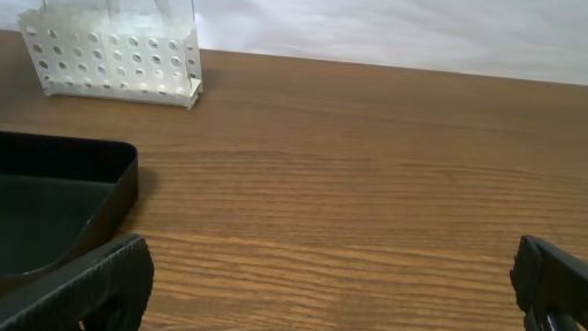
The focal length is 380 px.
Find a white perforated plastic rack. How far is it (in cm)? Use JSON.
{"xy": [111, 53], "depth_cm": 42.3}
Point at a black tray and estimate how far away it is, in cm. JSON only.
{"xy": [51, 184], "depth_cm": 33.2}
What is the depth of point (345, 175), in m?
0.388
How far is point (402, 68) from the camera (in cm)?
62.8
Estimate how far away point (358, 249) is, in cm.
30.9
